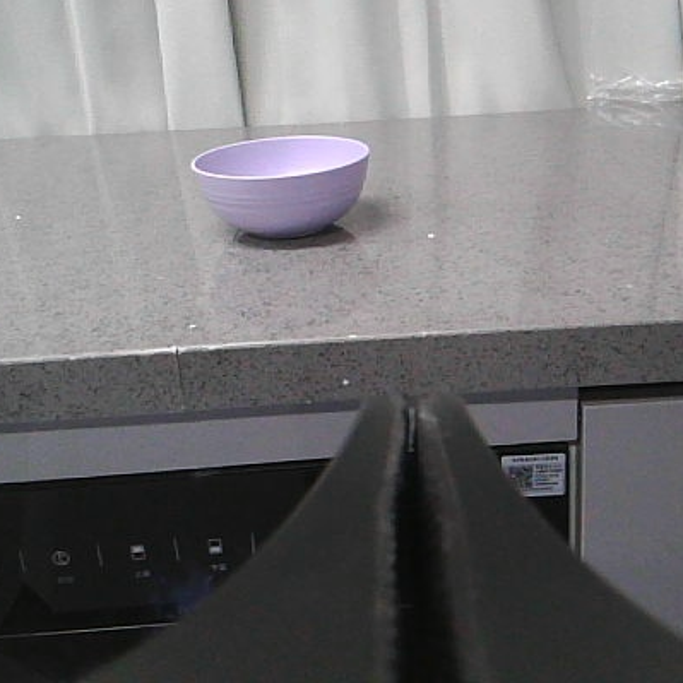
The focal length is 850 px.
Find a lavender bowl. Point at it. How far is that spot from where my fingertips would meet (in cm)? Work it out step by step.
Where the fingertips would meet: at (414, 456), depth: about 12.0 cm
Lavender bowl: at (274, 187), depth: about 58.3 cm
Ahead = object depth - fingertip depth = 58.3 - 12.0 = 46.3 cm
Right of the fingertips: about -9.6 cm
Down from the fingertips: about -6.9 cm
Total distance = sqrt(ahead^2 + right^2 + down^2) = sqrt(46.3^2 + (-9.6)^2 + (-6.9)^2) = 47.8 cm
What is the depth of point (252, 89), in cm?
106.9
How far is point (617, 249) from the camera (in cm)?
57.9
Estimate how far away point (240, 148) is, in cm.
68.8
